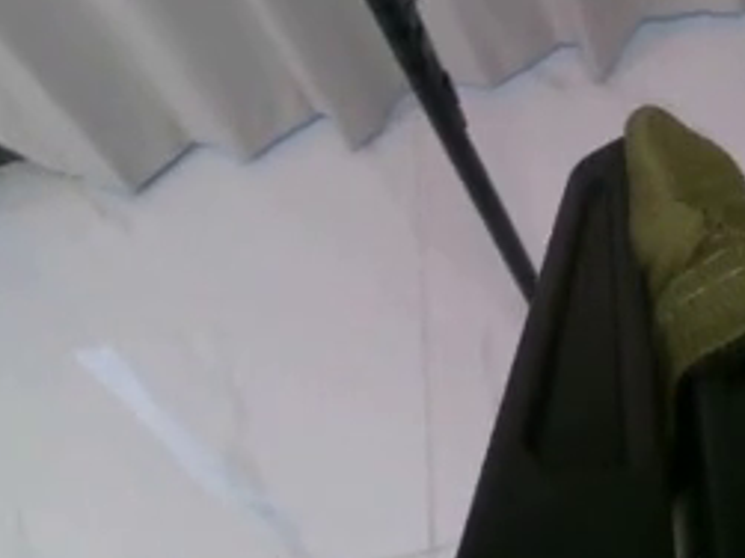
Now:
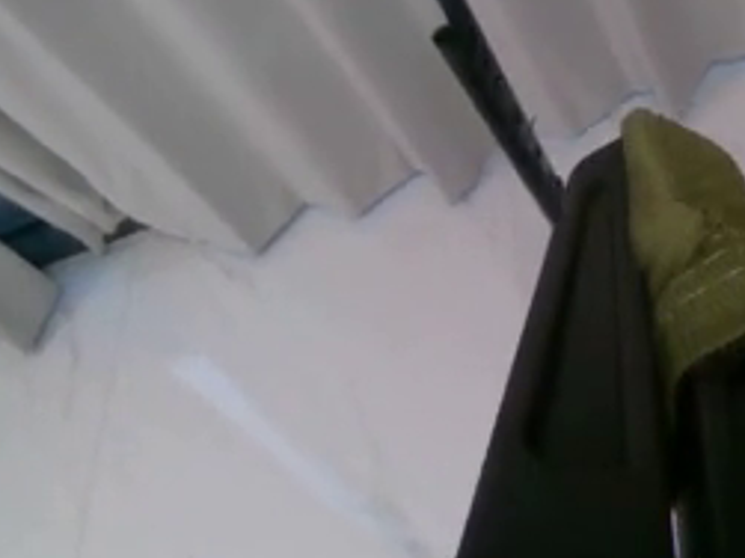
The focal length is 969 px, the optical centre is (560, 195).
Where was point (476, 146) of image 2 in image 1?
[385, 90]
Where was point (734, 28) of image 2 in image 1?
out of view
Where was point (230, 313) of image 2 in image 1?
[98, 254]
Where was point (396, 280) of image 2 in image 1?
[284, 228]
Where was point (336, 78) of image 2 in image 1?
out of view
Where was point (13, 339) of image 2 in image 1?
out of view
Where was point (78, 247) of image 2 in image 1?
out of view
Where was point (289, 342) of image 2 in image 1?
[159, 288]
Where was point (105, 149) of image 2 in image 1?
out of view
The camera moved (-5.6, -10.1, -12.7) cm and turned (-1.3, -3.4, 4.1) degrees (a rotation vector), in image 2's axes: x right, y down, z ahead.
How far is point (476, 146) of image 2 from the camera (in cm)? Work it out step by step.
In image 1: (385, 90)
Lens distortion: small
Corrected for the turn = (385, 90) rotated by (1.3, 3.4, -4.1) degrees = (436, 79)
Disparity in y = 79 - 146 = -67 px
Pixels from centre = 79 - 195 = -116 px
Depth = (focal length · move down - pixels from centre · move ahead) / disparity = (969 · (-10.1) - (-116) · (-12.7)) / (-67) = (-9786.9 - 1473.2) / (-67) = -11260.1 / (-67) = 168.1 cm
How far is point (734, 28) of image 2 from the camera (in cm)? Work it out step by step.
In image 1: out of view, so can't triangulate
Estimated depth ≈ 162.0 cm
